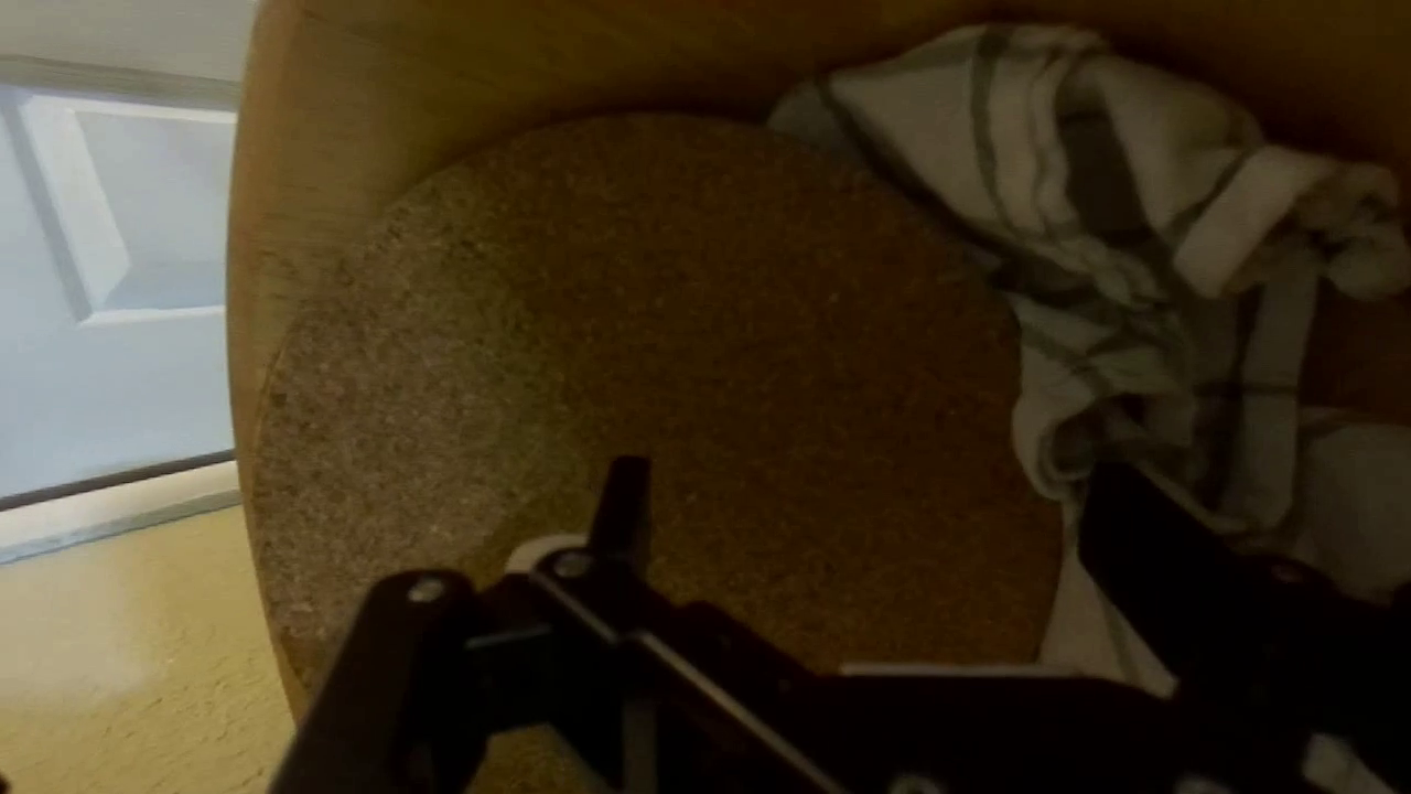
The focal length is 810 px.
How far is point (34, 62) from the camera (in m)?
0.624
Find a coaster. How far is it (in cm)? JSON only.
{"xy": [618, 331], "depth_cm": 17.9}
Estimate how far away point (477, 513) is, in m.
0.180
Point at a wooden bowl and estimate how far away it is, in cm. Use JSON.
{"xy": [331, 164], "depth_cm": 16.8}
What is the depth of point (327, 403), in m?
0.174
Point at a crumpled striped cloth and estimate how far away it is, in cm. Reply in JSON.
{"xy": [1145, 254], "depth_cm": 15.5}
